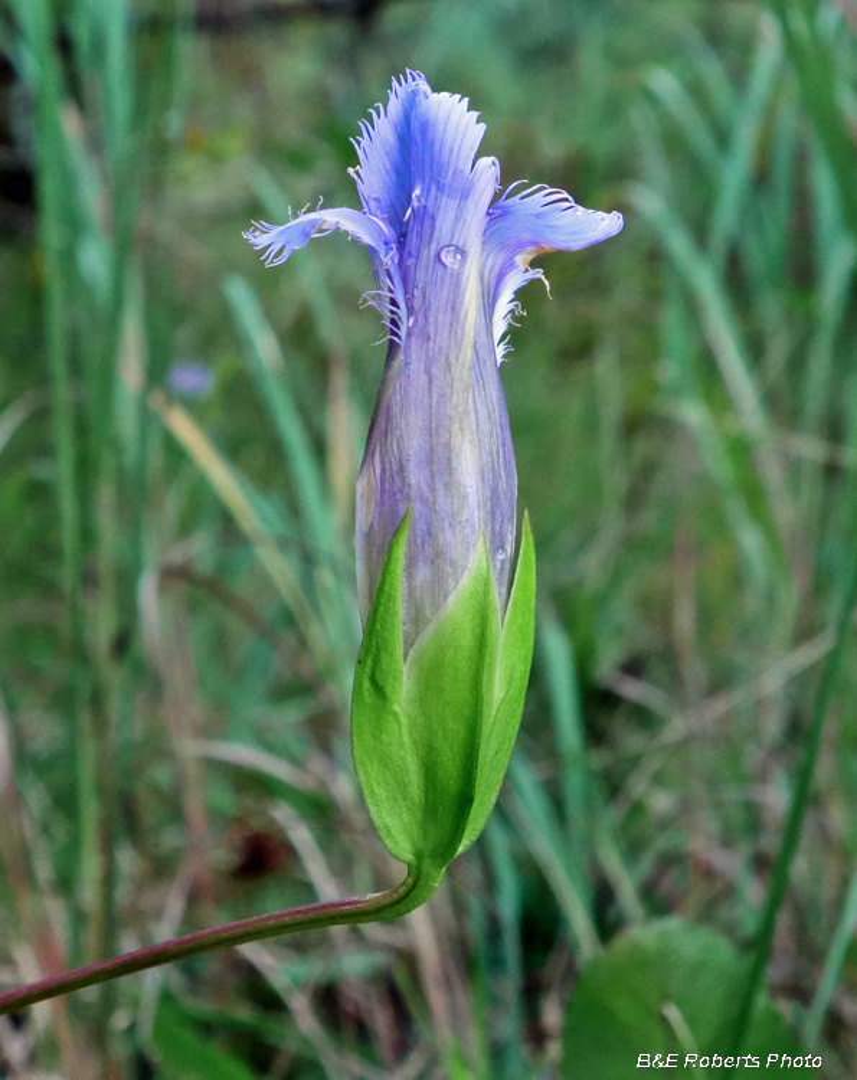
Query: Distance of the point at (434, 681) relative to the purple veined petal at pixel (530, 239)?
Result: About 3.1 cm.
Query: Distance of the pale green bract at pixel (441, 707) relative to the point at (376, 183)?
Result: About 3.4 cm.
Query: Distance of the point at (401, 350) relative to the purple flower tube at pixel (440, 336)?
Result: About 0.3 cm.
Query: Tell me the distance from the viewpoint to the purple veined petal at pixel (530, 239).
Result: About 10.7 cm.
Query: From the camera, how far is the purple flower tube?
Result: About 10.3 cm.
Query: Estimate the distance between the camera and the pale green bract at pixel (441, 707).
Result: About 9.8 cm.
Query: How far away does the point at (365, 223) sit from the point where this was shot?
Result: About 10.4 cm.
